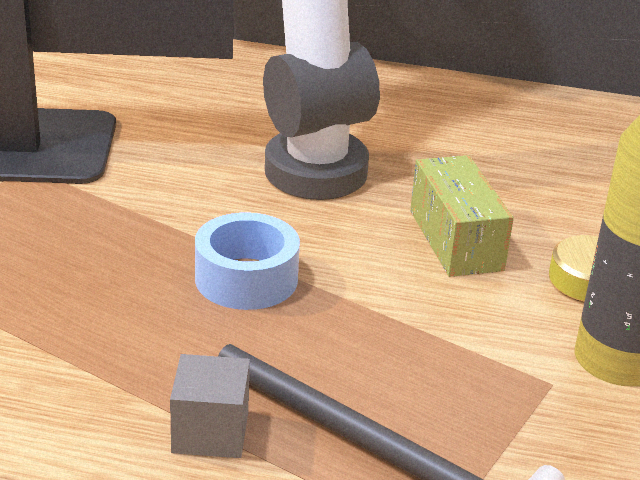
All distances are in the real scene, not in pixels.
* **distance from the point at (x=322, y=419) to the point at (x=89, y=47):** 0.57 m
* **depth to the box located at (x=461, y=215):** 1.24 m
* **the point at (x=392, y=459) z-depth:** 1.01 m
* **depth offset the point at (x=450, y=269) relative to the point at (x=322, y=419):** 0.21 m
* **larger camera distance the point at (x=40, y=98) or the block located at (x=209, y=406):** the point at (x=40, y=98)
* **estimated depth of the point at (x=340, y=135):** 1.37 m
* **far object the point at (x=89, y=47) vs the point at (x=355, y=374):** the point at (x=89, y=47)
